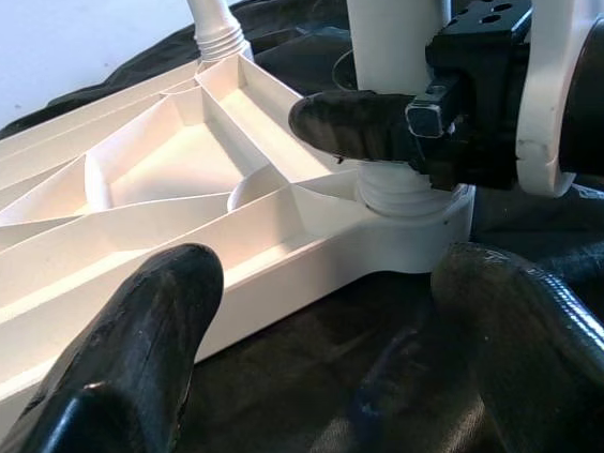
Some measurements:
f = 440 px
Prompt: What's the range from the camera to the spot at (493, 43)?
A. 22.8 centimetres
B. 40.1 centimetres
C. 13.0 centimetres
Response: C

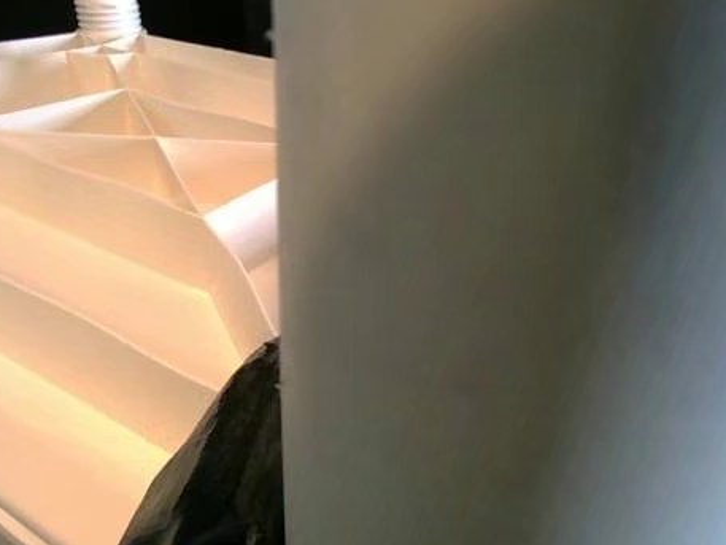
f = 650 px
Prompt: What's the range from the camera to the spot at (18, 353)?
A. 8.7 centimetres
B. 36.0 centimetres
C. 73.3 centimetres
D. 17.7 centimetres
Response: D

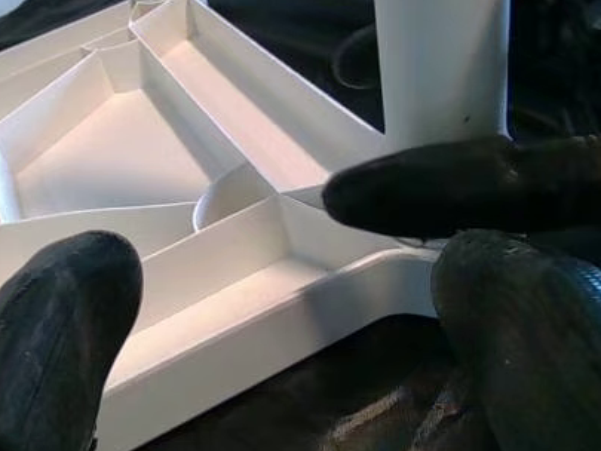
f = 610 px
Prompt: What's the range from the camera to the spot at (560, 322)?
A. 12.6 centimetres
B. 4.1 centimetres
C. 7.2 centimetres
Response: C

